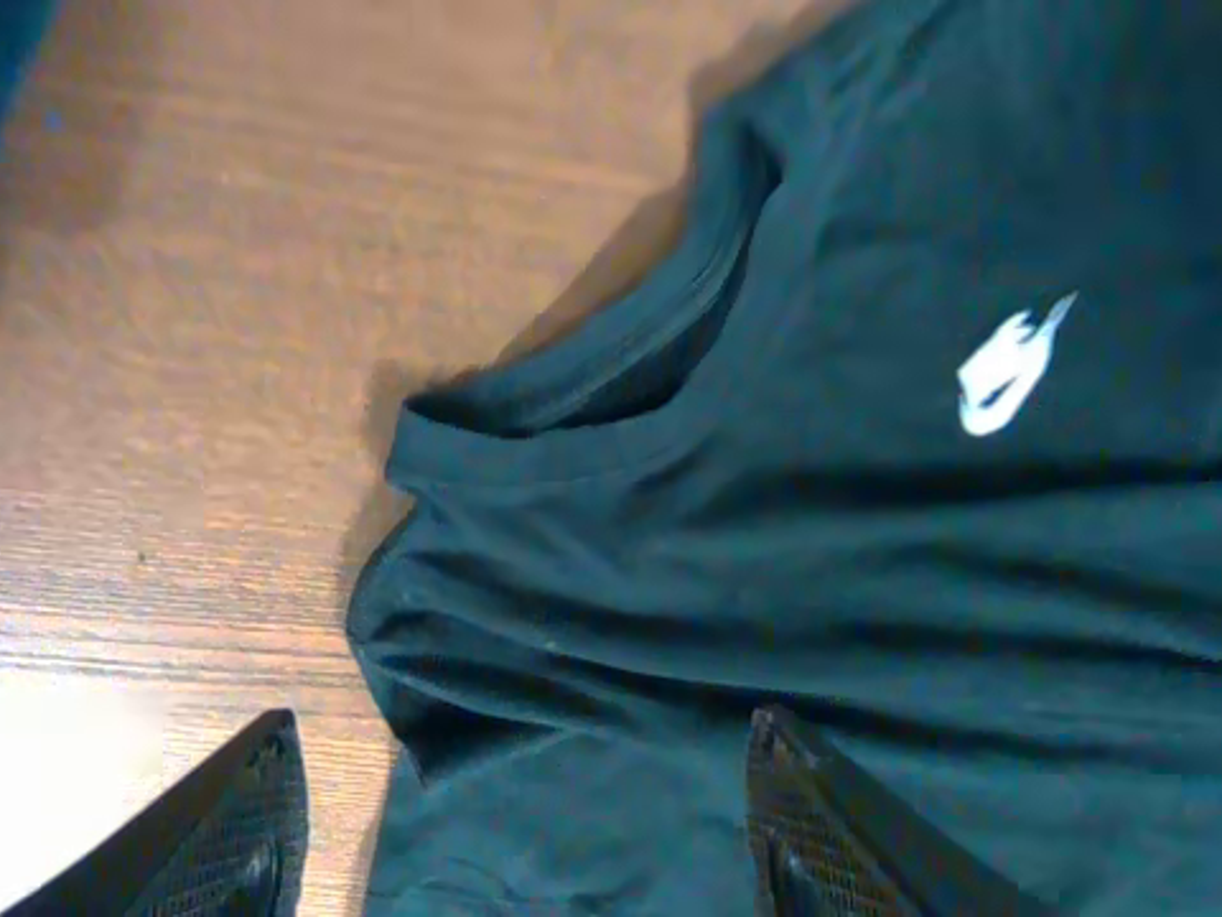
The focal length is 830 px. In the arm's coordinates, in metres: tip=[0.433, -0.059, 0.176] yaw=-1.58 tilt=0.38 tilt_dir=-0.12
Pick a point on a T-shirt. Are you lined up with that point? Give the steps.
T-shirt: pixel (905, 485)
Spot straight below the gripper: (503, 519)
Offset right in the picture: about 0.137 m
Offset up in the picture: about 0.012 m
Picture right, in the arm's axes = (cos(yaw), sin(yaw)) = (cos(-1.58), sin(-1.58)) = (-0.009, -1.000)
Picture up, in the arm's axes = (-sin(yaw), cos(yaw)) = (1.000, -0.009)
Move = offset right * picture right + offset up * picture up = 0.137 * (-0.009, -1.000) + 0.012 * (1.000, -0.009) = (0.011, -0.137) m
Goal = tip + move = (0.433, -0.059) + (0.011, -0.137) = (0.444, -0.196) m
Length of the move = sqrt(0.011^2 + (-0.137)^2) = 0.137 m
Lined up (within 0.02 m)? 0.137 >= 0.02, so no
